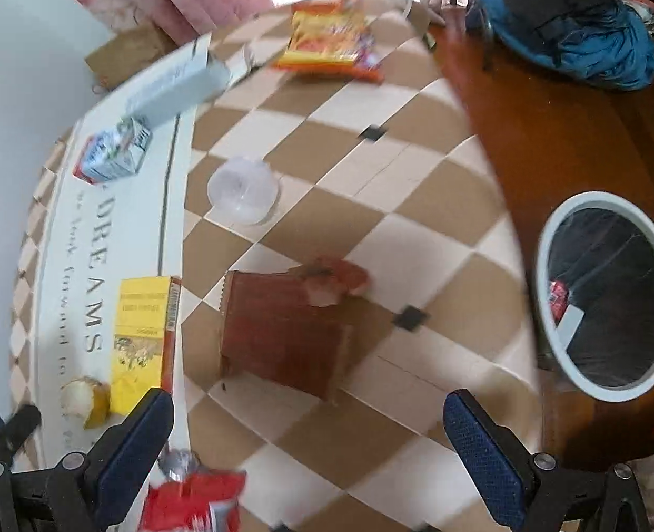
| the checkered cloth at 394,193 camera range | 17.8 cm |
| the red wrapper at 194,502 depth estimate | 13.5 cm |
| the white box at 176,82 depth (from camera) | 22.9 cm |
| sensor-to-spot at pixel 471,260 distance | 15.6 cm |
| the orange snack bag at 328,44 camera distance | 20.6 cm |
